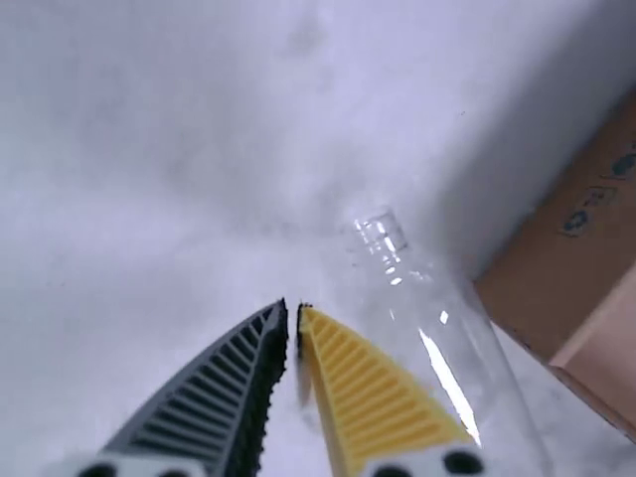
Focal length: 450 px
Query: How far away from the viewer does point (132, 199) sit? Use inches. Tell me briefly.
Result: Relative to the camera, point (132, 199) sits at a depth of 6 in.
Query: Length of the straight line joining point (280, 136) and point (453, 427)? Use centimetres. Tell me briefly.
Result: As the crow flies, point (280, 136) to point (453, 427) is 10 cm.
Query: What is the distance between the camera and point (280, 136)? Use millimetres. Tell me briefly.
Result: Seen from the camera, point (280, 136) lies at a depth of 151 mm.
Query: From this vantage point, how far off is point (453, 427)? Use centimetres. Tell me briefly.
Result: Along the camera's viewing axis, point (453, 427) is 9 cm out.
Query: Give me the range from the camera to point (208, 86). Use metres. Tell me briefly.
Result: From where the picture was taken, point (208, 86) is about 0.14 m away.
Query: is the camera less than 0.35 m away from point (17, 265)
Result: Yep.
